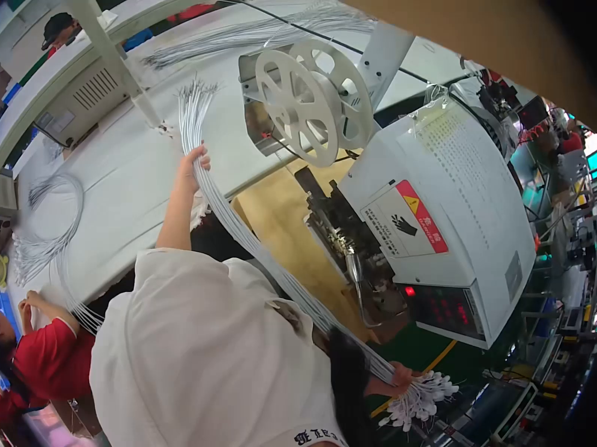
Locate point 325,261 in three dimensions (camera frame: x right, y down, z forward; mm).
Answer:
(78, 106, 644)

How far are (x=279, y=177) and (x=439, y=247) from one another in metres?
0.531

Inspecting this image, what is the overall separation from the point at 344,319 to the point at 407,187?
1.726 ft

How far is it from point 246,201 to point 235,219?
163 mm

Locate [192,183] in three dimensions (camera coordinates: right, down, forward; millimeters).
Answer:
(-229, -89, 454)

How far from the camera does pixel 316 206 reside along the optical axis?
55.8 cm

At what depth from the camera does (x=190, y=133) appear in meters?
0.476

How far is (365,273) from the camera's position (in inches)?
20.88

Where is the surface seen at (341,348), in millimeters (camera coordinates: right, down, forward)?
(81, 215, 351)

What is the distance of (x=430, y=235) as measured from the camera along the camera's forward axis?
0.230 meters

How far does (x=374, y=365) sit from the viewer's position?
1.304 ft

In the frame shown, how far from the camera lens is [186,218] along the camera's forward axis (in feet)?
1.364

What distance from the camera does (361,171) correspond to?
286mm

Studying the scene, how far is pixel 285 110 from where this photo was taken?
0.254 metres

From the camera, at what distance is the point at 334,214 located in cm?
51.6
